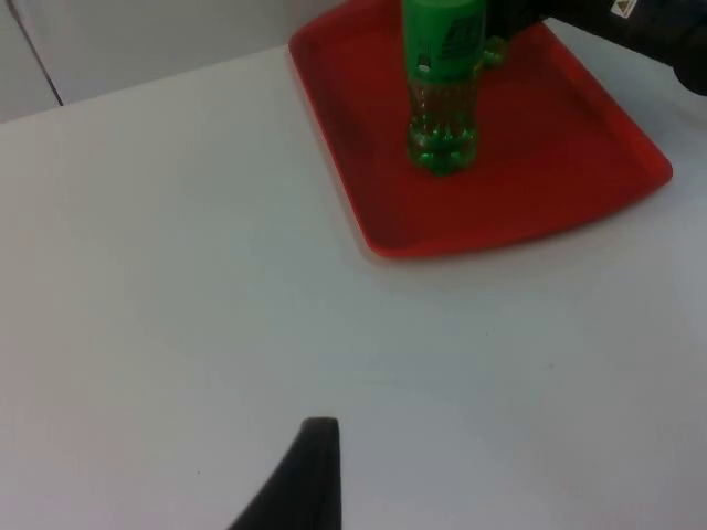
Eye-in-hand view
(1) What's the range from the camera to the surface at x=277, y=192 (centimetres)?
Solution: 59.5 centimetres
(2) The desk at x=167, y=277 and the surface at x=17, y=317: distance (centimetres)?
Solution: 11.6 centimetres
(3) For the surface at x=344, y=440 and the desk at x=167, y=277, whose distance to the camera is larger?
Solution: the desk at x=167, y=277
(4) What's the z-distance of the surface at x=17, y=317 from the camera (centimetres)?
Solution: 52.9 centimetres
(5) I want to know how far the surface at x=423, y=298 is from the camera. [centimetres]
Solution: 50.6 centimetres
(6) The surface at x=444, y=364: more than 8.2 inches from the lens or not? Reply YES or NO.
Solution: YES
